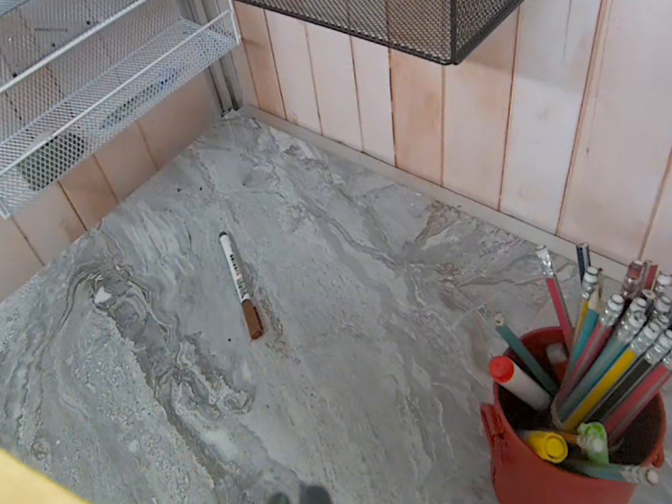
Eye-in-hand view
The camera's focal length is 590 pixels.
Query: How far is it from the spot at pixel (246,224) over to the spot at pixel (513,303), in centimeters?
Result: 30.7 cm
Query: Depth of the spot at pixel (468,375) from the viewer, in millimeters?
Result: The camera is 535 mm from the spot at pixel (468,375).
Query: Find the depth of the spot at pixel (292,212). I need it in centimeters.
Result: About 69.2 cm.
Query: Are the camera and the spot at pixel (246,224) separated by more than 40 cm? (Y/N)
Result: Y
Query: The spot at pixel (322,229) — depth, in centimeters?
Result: I'd say 66.7 cm.
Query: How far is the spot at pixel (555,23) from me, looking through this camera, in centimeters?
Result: Its depth is about 50.8 cm.
